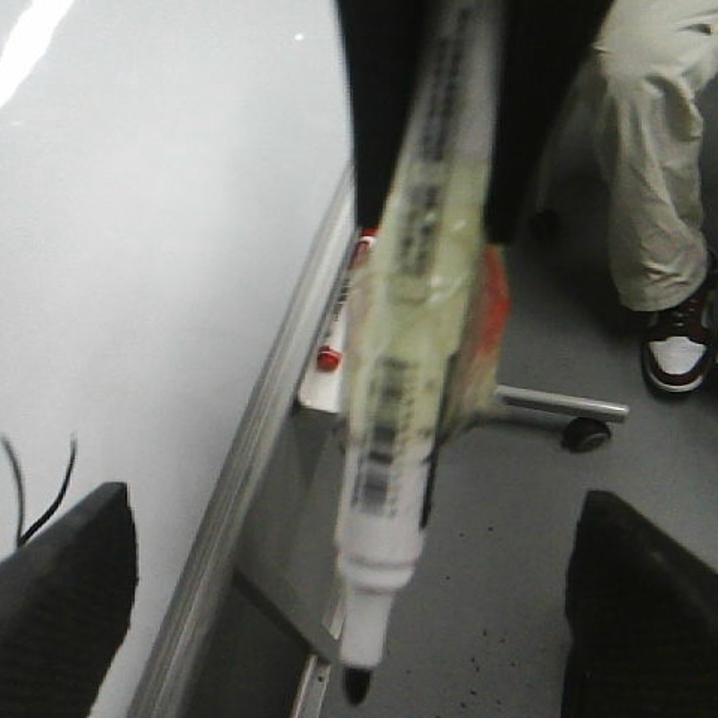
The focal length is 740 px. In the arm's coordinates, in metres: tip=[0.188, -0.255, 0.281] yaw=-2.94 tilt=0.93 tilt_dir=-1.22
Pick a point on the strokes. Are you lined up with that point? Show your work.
Strokes: pixel (21, 485)
Spot straight below the gripper: (353, 539)
Offset right in the image ≈ -0.130 m
Offset up in the image ≈ 0.052 m
Image right, in the arm's axes = (cos(yaw), sin(yaw)) = (cos(-2.94), sin(-2.94)) = (-0.980, -0.200)
Image up, in the arm's axes = (-sin(yaw), cos(yaw)) = (0.200, -0.980)
Move = offset right · image right + offset up · image up = -0.130 · (-0.980, -0.200) + 0.052 · (0.200, -0.980) = (0.138, -0.025) m
New position = tip + move = (0.188, -0.255) + (0.138, -0.025) = (0.326, -0.280) m
Distance to move = √(0.138² + (-0.025)²) = 0.140 m
Lined up (within 0.02 m)? 0.140 ≥ 0.02, so no
